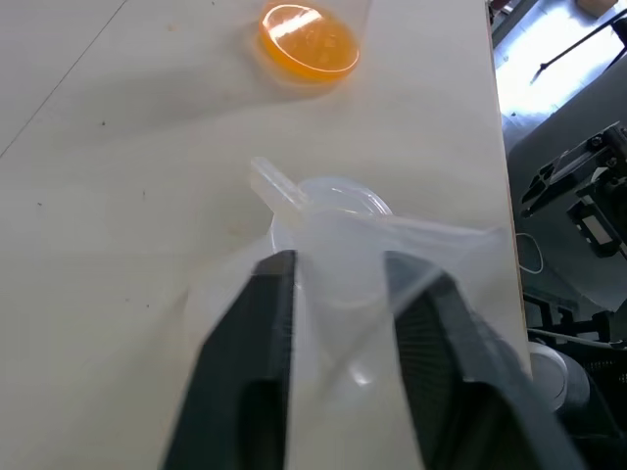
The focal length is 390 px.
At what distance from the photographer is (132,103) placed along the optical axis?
243 millimetres

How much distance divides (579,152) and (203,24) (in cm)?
28.0

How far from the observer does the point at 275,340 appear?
0.07m

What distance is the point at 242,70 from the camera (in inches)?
11.31

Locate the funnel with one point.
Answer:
(333, 255)

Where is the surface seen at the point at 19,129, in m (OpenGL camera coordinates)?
(-0.164, 0.060, -0.212)

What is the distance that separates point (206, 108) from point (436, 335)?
23.9cm

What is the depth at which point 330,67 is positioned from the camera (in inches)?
12.38

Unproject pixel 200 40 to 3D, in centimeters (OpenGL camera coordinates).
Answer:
(-8.5, 14.7, -28.6)

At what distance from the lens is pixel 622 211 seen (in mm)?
243

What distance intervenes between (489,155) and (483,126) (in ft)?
0.11

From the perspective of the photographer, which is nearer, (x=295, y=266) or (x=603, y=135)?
(x=295, y=266)

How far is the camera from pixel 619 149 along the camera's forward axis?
226 mm

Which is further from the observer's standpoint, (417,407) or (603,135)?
(603,135)

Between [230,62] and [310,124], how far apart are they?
76mm

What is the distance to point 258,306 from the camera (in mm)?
72

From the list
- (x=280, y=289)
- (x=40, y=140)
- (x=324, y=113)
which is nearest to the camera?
(x=280, y=289)

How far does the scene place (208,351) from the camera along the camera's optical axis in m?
0.07
